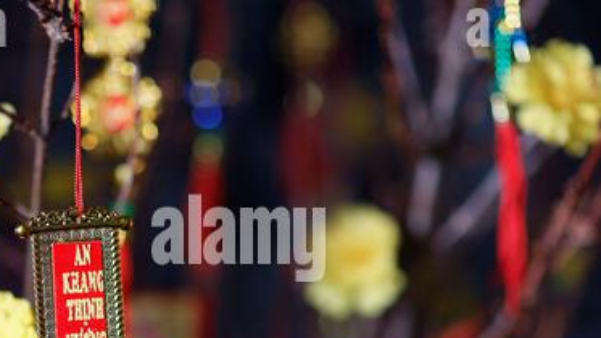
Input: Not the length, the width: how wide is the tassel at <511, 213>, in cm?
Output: About 1.0 centimetres.
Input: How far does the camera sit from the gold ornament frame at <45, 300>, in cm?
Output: About 53.0 centimetres.
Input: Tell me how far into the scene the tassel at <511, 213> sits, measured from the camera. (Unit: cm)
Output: About 64.3 centimetres.
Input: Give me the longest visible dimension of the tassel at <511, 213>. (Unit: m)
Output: About 0.077 metres.
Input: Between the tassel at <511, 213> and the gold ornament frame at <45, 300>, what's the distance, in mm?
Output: About 206 millimetres.
